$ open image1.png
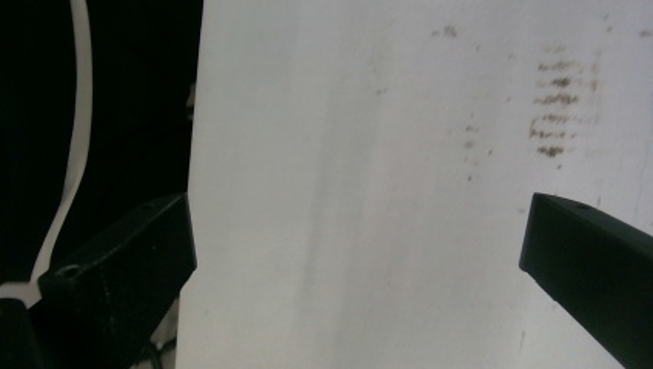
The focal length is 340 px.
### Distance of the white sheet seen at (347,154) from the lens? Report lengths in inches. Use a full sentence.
The depth at the white sheet seen at (347,154) is 8.7 inches.

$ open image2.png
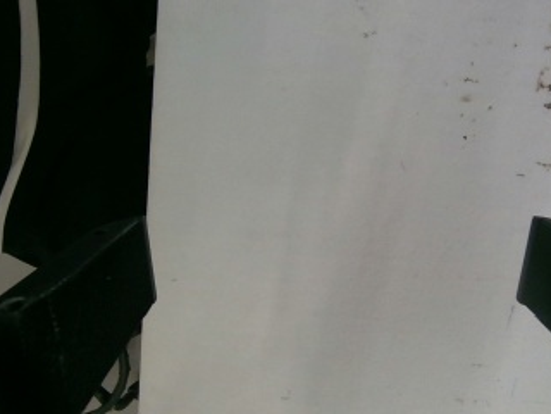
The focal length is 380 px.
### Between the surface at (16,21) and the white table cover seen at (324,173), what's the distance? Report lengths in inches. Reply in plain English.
Straight-line distance, the surface at (16,21) to the white table cover seen at (324,173): 10.5 inches.

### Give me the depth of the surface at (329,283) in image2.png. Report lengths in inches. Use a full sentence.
The depth at the surface at (329,283) in image2.png is 9.3 inches.

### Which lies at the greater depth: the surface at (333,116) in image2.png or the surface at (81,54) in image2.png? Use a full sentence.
Between the surface at (81,54) in image2.png and the surface at (333,116) in image2.png, the one that lies farther from the camera is the surface at (81,54) in image2.png.

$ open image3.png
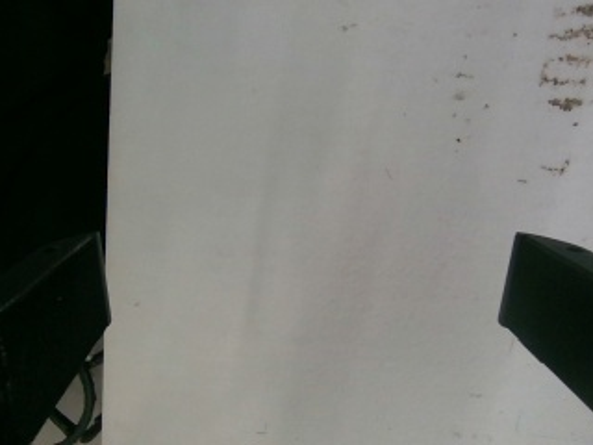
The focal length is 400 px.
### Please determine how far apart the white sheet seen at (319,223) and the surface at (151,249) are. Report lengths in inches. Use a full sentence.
Measured in 3D, the distance from the white sheet seen at (319,223) to the surface at (151,249) is 3.8 inches.

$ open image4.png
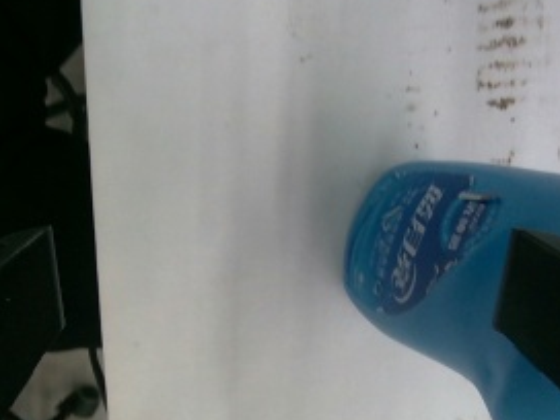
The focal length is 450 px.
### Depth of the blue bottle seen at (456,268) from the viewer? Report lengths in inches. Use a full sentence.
The blue bottle seen at (456,268) has a depth from the camera of 6.4 inches.

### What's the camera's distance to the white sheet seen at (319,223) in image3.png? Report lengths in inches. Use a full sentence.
The picture puts the white sheet seen at (319,223) in image3.png at a depth of 8.8 inches.

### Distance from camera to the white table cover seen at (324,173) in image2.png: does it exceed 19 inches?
No.

